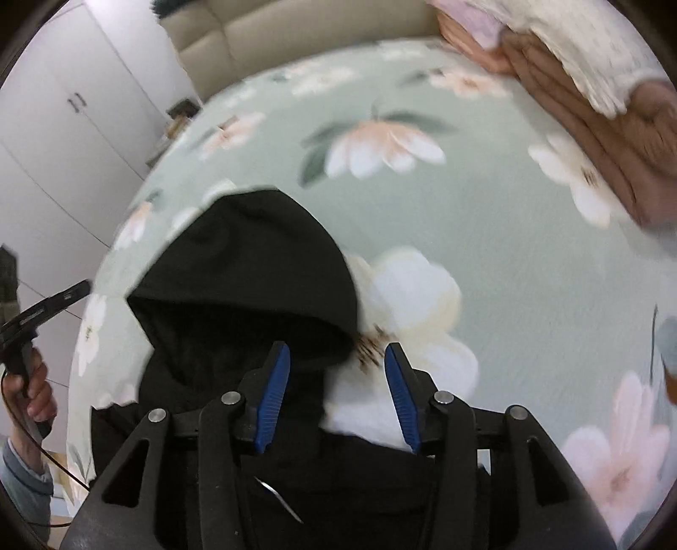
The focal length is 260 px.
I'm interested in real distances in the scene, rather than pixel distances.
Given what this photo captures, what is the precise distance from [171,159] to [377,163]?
689mm

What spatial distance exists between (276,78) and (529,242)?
95.4cm

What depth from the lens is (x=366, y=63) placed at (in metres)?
0.549

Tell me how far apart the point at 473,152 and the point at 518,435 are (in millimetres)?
319

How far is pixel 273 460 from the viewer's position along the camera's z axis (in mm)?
156

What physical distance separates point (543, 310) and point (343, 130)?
1.214 ft

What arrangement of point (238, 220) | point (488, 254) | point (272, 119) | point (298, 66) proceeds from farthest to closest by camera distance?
point (298, 66), point (272, 119), point (238, 220), point (488, 254)

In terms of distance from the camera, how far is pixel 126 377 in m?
0.260

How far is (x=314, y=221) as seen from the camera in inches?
9.11

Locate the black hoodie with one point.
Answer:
(237, 271)

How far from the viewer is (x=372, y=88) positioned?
43.3cm

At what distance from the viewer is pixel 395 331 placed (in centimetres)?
19.7

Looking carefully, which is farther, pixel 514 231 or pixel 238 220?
pixel 238 220

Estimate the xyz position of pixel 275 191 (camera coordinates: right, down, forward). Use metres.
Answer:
(-0.067, -0.092, 0.255)

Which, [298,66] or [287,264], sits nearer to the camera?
[287,264]

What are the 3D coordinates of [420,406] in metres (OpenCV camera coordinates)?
(0.026, 0.041, 0.073)

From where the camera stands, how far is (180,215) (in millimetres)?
400

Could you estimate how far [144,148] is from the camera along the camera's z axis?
3.585ft
